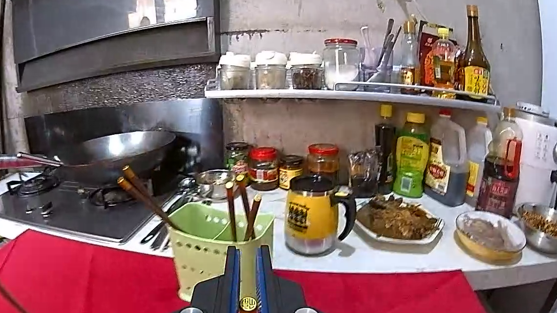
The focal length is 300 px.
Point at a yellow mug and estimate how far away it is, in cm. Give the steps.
Position in the image: (311, 199)
Edges: (319, 253), (322, 176)
Span in pixels = √((322 - 319)² + (253 - 176)²) = 77 px
True span ≈ 14.3 cm
Distance = focal length · true span / span in pixels = 300 · 14.3 / 77 = 55.7 cm
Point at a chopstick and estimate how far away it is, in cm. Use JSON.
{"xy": [251, 213], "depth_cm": 32.0}
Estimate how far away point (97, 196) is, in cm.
78.8
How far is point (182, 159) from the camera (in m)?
0.958
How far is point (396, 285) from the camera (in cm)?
43.4
